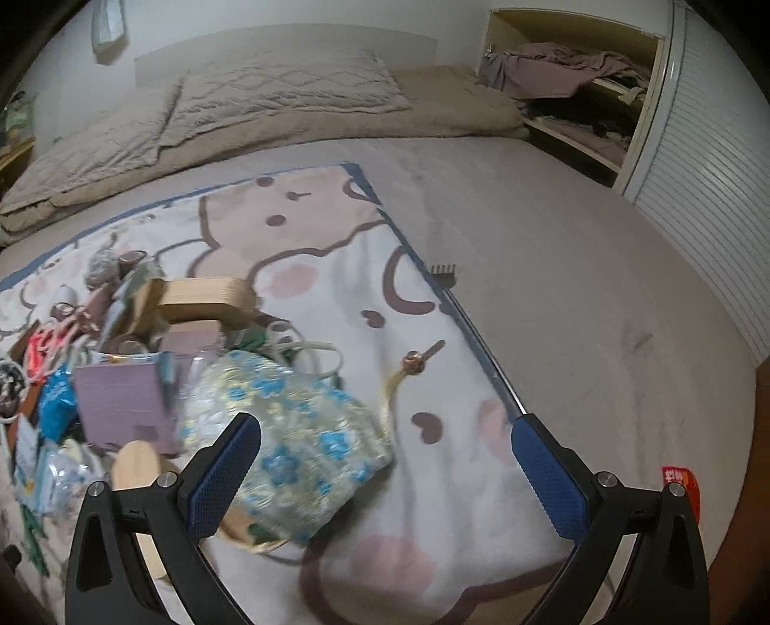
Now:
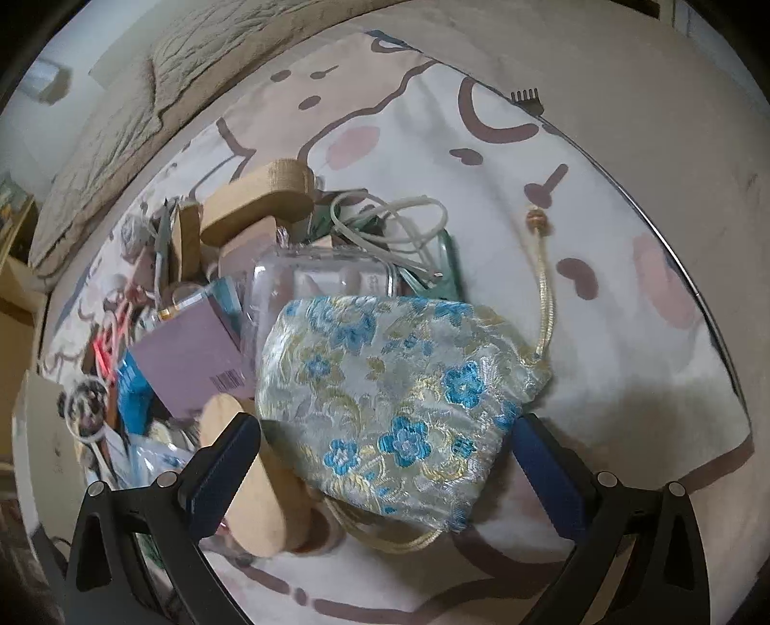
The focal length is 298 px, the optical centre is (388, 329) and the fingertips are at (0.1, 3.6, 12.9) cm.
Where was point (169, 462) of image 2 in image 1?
[76, 477]
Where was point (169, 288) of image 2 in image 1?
[119, 337]
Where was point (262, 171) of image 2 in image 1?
[221, 282]
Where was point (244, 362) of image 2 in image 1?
[166, 423]
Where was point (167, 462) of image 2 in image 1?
[74, 476]
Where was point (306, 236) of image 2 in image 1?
[238, 344]
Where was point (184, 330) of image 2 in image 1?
[124, 378]
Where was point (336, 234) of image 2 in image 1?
[259, 353]
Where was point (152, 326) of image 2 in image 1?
[98, 361]
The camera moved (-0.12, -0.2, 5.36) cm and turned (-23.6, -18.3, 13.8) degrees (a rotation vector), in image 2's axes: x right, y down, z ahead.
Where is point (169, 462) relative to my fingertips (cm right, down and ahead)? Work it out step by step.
Match in image 1: (76, 477)
Lens distortion: too large to triangulate
Depth by eye ≈ 14.3 cm
Right of the camera ≈ -14.5 cm
Down from the camera ≈ 8.8 cm
Offset = (right, down, depth) - fingertips = (-14.5, 8.8, 14.3) - (0.1, 3.6, 12.9) = (-14.6, 5.2, 1.4) cm
Between the fingers? no
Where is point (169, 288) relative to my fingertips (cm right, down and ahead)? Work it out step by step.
Match in image 1: (119, 337)
Lens distortion: too large to triangulate
Depth by eye ≈ 16.2 cm
Right of the camera ≈ -15.0 cm
Down from the camera ≈ -2.8 cm
Offset = (right, down, depth) - fingertips = (-15.0, -2.8, 16.2) - (0.1, 3.6, 12.9) = (-15.1, -6.4, 3.3) cm
Between the fingers? no
